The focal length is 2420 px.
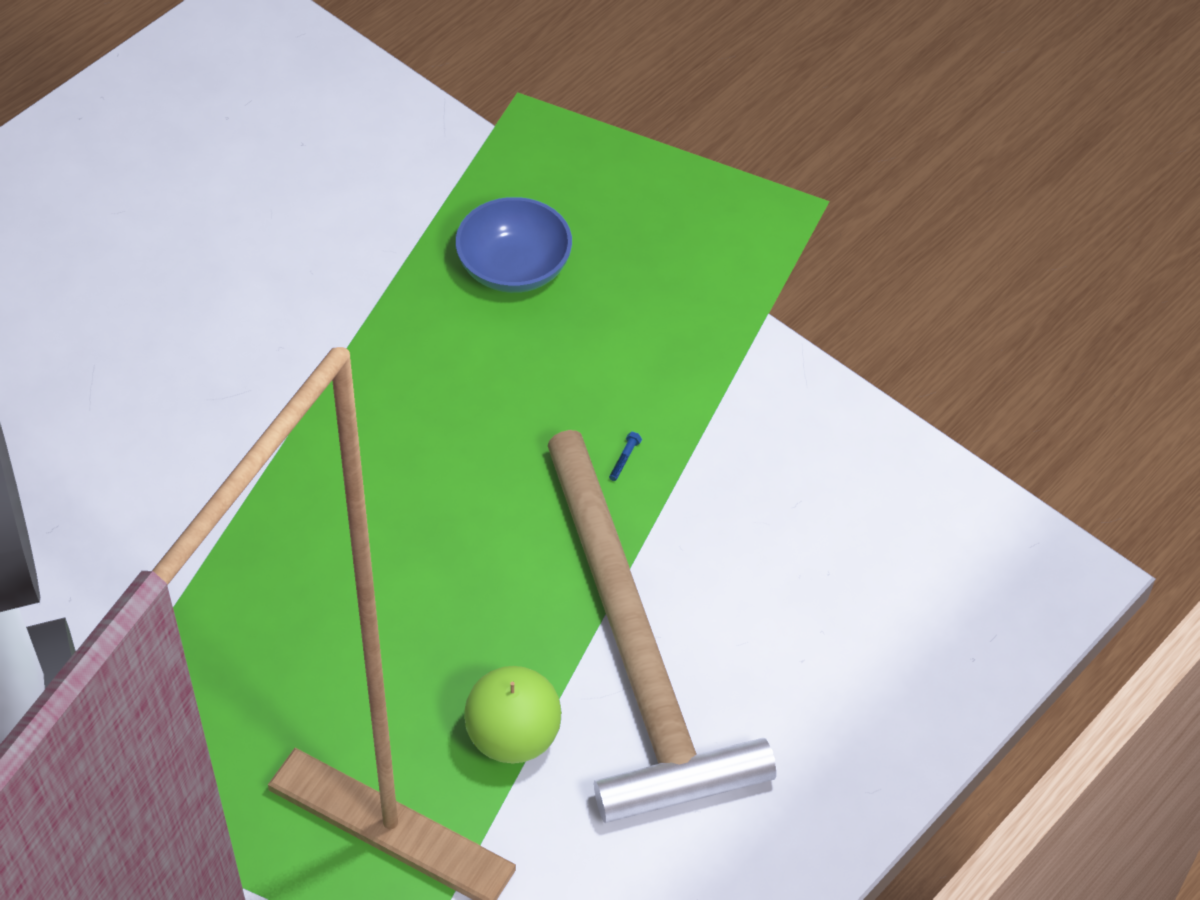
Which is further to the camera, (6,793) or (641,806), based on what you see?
(641,806)

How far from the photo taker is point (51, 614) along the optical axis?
157.0 cm

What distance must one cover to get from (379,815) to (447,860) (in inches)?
2.05

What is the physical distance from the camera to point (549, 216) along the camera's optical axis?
5.740ft

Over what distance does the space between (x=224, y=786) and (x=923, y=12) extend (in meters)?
1.944

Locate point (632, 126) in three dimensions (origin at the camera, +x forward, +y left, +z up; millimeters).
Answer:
(3025, -41, 405)

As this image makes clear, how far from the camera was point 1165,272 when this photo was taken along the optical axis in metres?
2.902

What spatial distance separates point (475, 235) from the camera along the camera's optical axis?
5.740 feet

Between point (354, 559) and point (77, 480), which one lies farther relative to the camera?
point (77, 480)

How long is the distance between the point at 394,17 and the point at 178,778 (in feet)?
7.014

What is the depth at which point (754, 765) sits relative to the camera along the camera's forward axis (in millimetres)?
1488

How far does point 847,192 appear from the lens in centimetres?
296.7

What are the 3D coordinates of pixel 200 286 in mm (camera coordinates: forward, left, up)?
(1734, 287, 117)

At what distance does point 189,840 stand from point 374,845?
32.5cm

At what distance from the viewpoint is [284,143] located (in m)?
1.818

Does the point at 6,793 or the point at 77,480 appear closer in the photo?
the point at 6,793

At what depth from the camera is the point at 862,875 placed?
1473 mm
